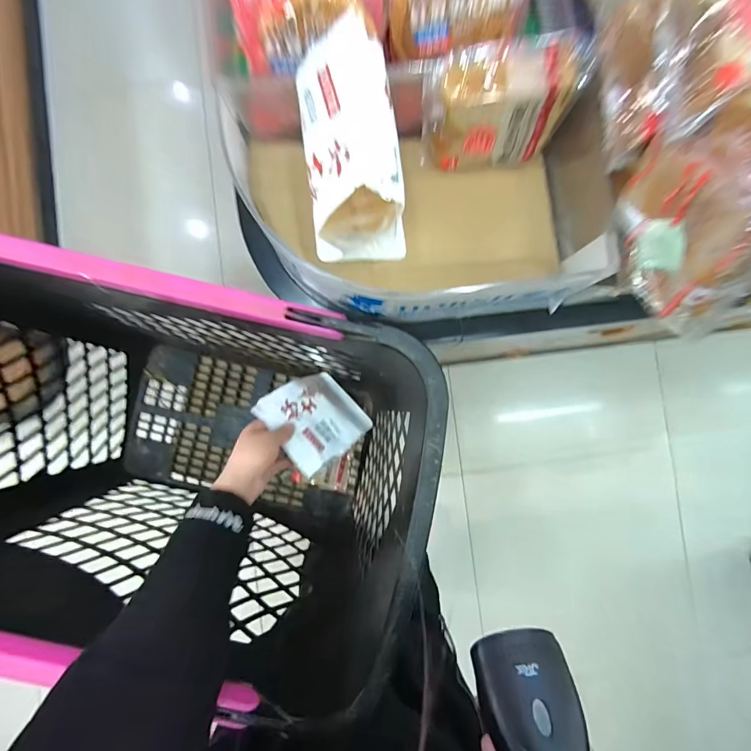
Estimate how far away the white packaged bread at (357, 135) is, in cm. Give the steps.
Endpoints: (346, 11), (378, 260)
Actual size ≈ 20.4 cm
Apparent size = √((378 - 346)² + (260 - 11)²) = 251 px
Focal length ≈ 410 px
Distance from the camera = focal length × actual size / apparent size = 410 × 20.4 / 251 = 33.3 cm
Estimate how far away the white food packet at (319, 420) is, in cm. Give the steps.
Endpoints: (284, 384), (342, 456)
Actual size ≈ 12.7 cm
Apparent size = √((342 - 284)² + (456 - 384)²) = 92 px
Distance from the camera = focal length × actual size / apparent size = 410 × 12.7 / 92 = 56.6 cm
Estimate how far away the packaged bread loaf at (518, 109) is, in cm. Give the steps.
Endpoints: (423, 79), (589, 79)
Actual size ≈ 14.0 cm
Apparent size = 589 - 423 = 166 px
Distance from the camera = focal length × actual size / apparent size = 410 × 14.0 / 166 = 34.6 cm
